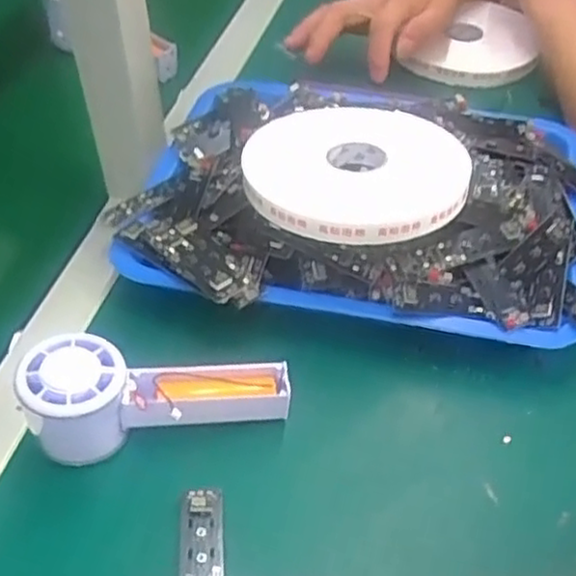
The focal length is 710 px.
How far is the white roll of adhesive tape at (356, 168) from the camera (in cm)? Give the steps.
Edge pixels: (242, 175), (472, 175)
Real size ≈ 15.5 cm
Size in pixels = 472 - 242 = 230 px
Depth = focal length * real size / size in pixels = 710 * 15.5 / 230 = 47.8 cm
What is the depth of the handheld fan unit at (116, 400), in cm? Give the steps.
Edge pixels: (27, 423), (286, 362)
Real size ≈ 15.6 cm
Size in pixels = sqrt((286 - 27)^2 + (423 - 362)^2) = 266 px
Depth = focal length * real size / size in pixels = 710 * 15.6 / 266 = 41.6 cm
